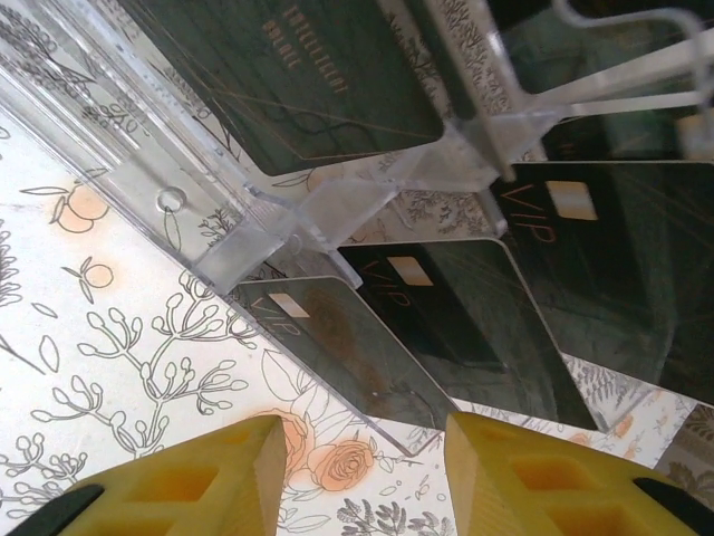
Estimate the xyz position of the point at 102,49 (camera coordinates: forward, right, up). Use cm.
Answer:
(10.4, -6.3, 5.3)

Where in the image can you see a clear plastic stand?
(280, 218)

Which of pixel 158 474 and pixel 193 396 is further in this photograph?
pixel 193 396

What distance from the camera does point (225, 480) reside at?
0.214ft

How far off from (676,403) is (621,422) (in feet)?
0.240

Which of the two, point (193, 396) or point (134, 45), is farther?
point (193, 396)

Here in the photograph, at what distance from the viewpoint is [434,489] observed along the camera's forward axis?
224mm

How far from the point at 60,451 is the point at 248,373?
59 mm

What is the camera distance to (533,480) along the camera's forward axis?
0.072 m

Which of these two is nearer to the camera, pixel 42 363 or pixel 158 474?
pixel 158 474

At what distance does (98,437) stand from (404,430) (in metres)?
0.122

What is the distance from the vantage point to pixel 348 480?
19.1 cm

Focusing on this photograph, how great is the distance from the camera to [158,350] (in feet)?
0.439

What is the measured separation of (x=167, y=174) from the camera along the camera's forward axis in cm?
12.0

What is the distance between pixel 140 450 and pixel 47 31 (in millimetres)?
121

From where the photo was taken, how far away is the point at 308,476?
0.179 meters

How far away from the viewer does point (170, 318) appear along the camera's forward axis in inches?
5.22

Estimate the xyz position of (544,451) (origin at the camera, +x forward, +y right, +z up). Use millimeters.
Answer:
(72, 31, -31)

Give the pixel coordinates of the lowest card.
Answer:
[347, 347]
